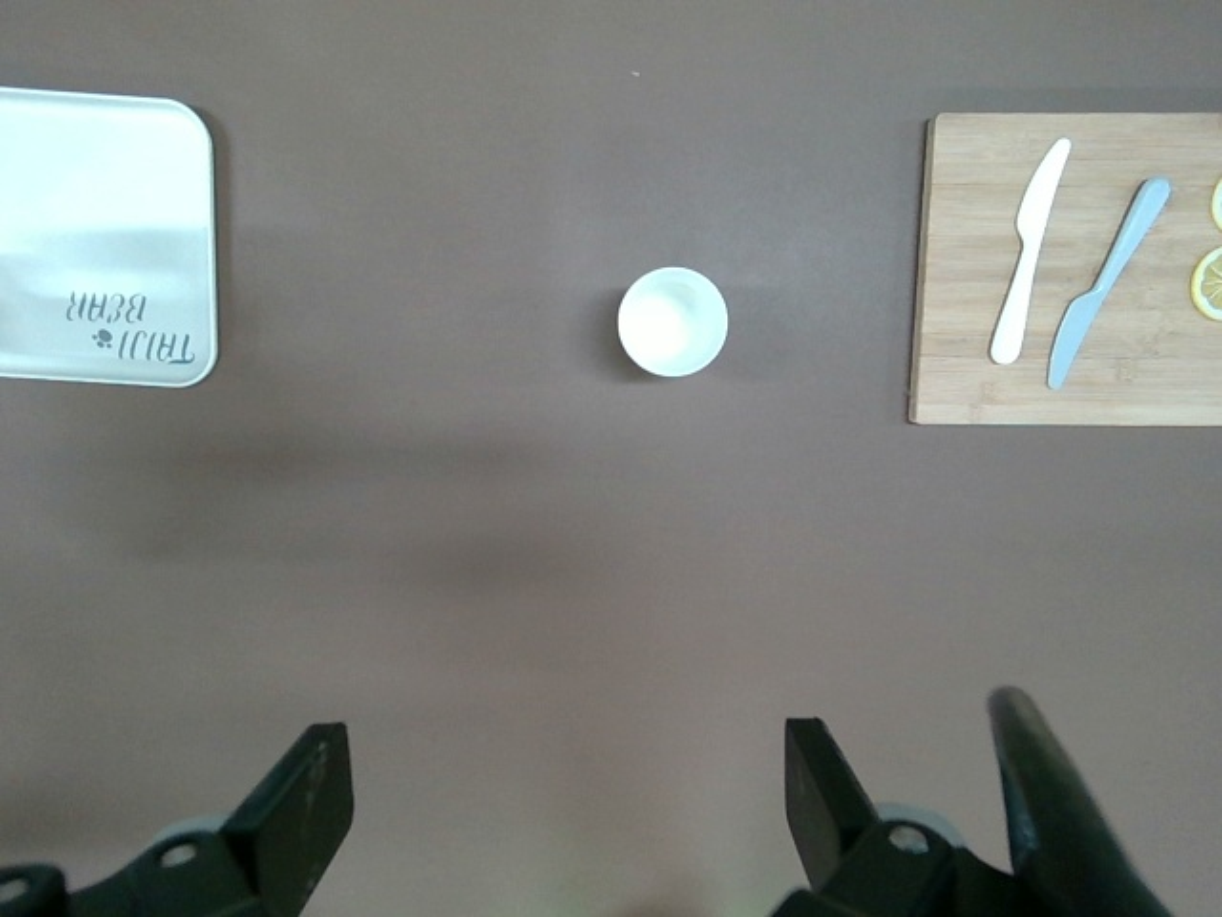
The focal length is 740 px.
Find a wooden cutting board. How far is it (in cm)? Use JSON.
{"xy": [1148, 367], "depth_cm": 58.7}
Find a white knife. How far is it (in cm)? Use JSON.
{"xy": [1037, 201], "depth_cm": 56.6}
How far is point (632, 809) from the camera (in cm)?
66.6
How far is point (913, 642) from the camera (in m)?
0.64
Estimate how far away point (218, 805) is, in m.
0.67
